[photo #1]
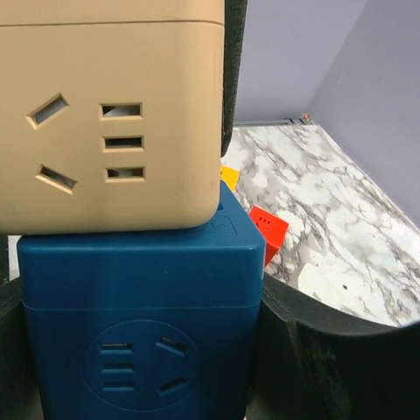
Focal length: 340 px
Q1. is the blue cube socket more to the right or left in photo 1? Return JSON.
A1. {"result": "left"}

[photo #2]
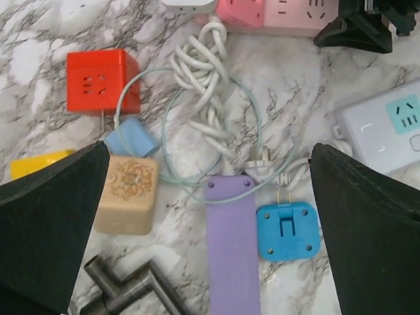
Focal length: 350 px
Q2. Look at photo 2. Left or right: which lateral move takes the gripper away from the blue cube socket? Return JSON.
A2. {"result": "left"}

